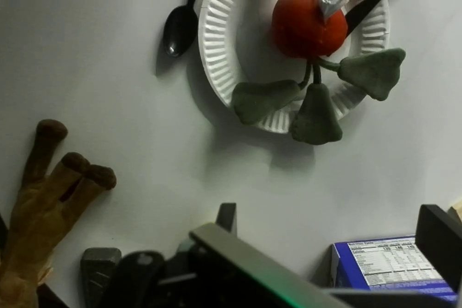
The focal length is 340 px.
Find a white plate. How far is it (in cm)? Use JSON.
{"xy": [239, 53], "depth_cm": 41.4}
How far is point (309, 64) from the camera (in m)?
0.41
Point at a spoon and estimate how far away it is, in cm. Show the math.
Position in the image: (180, 30)
Edge pixels: (164, 26), (197, 30)
Size in pixels = √((197 − 164)² + (30 − 26)²) = 33 px
True size ≈ 3.6 cm
Distance from the camera = focal length × true size / size in pixels = 340 × 3.6 / 33 = 37.1 cm
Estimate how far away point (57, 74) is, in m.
0.41
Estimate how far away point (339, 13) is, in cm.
34.6
